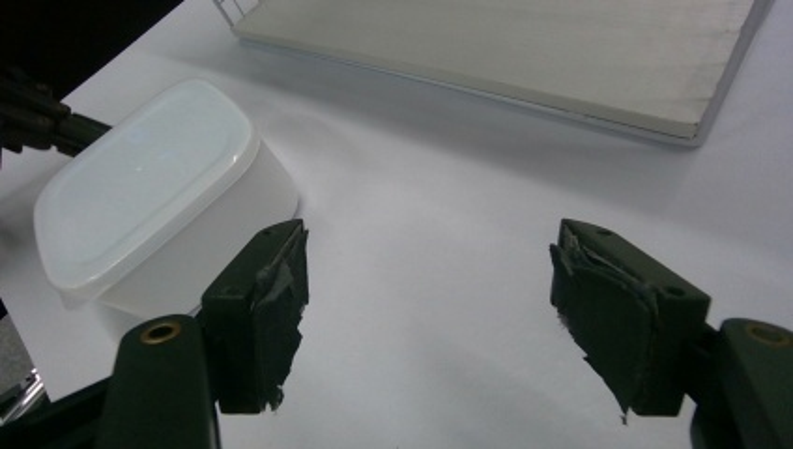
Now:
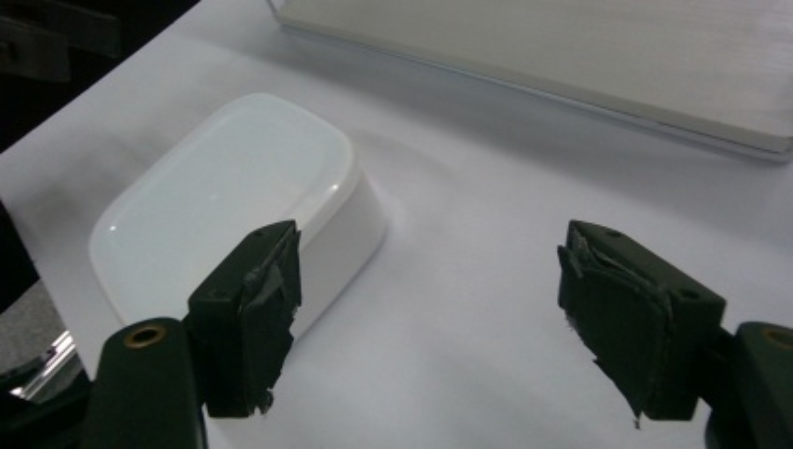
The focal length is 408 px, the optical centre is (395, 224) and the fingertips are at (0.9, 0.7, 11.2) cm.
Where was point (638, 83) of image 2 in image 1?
[565, 79]
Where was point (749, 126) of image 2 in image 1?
[662, 114]
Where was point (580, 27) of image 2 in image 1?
[515, 28]
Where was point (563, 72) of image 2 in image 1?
[498, 71]
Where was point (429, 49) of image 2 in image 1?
[373, 55]
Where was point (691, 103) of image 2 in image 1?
[611, 96]
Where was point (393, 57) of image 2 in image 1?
[343, 64]
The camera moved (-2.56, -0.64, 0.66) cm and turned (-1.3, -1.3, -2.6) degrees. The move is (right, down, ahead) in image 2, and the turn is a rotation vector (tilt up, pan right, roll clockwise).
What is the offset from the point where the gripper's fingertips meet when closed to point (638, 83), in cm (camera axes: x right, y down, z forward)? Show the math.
Same point in image 1: (565, 79)
Lens distortion: small
Without the rotation = (565, 79) rotated by (1.3, 1.3, 2.6) degrees = (584, 75)
Parallax in x = 584 − 638 = -54 px
Pixels from centre = 584 − 395 = 189 px
Depth = (focal length × move right − pixels from centre × move ahead) ÷ parallax = (408 × (-2.56) − 189 × 0.66) ÷ (-54) = (-1044.48 − 124.74) ÷ (-54) = -1169.22 ÷ (-54) = 21.7 cm
Right of the camera = (x − centre x) × depth ÷ focal length = (638 − 395) × 21.7 ÷ 408 = 12.9 cm
Down from the camera = (y − centre y) × depth ÷ focal length = (83 − 224) × 21.7 ÷ 408 = -7.5 cm
From the fingertips = (right, down, depth) − fingertips = (12.9, -7.5, 21.7) − (0.9, 0.7, 11.2) = (12.0, -8.2, 10.5) cm
Between the fingers? no
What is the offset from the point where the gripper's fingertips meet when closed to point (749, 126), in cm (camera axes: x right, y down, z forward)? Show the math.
Same point in image 1: (662, 114)
Lens distortion: small
Without the rotation = (662, 114) rotated by (1.3, 1.3, 2.6) degrees = (682, 115)
Parallax in x = 682 − 749 = -67 px
Pixels from centre = 682 − 395 = 287 px
Depth = (focal length × move right − pixels from centre × move ahead) ÷ parallax = (408 × (-2.56) − 287 × 0.66) ÷ (-67) = (-1044.48 − 189.42) ÷ (-67) = -1233.9 ÷ (-67) = 18.4 cm
Right of the camera ≈ 16.1 cm
Down from the camera ≈ -4.5 cm
From the fingertips = (right, down, depth) − fingertips = (16.1, -4.5, 18.4) − (0.9, 0.7, 11.2) = (15.2, -5.2, 7.2) cm
Between the fingers? no
